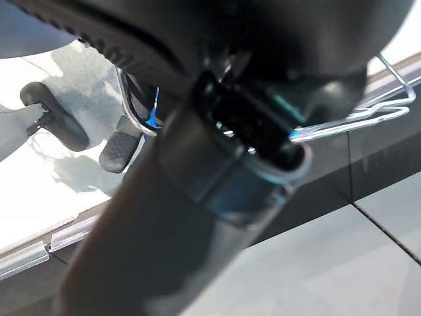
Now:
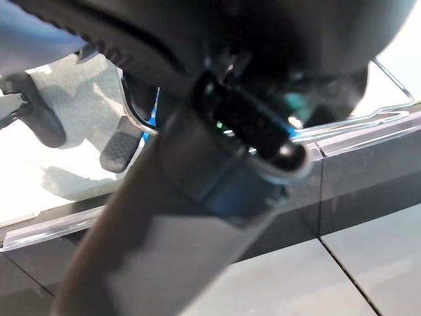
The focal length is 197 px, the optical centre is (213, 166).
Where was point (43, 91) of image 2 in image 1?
[60, 98]
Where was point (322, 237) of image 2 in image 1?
[356, 202]
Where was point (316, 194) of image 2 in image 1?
[344, 157]
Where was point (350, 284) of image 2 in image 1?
[394, 245]
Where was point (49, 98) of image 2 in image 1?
[66, 104]
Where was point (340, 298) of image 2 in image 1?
[384, 260]
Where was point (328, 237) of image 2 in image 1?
[363, 201]
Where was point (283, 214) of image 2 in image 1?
[311, 183]
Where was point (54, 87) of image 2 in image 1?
[70, 93]
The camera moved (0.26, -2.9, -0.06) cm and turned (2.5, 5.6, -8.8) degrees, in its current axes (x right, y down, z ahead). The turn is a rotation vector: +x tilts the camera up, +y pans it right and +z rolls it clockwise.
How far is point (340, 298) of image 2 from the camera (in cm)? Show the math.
Same point in image 1: (384, 260)
Lens distortion: small
With the camera's turn undone = (384, 260) rotated by (-2.5, -5.6, 8.8) degrees = (341, 286)
Shift in y = 286 - 298 = -12 px
Pixels from centre = 286 - 166 = 120 px
Depth = (focal length * move down - pixels from centre * move ahead) / shift = (197 * (-2.9) - 120 * (-0.06)) / (-12) = (-571.3 - (-7.2)) / (-12) = -564.1 / (-12) = 47.0 cm
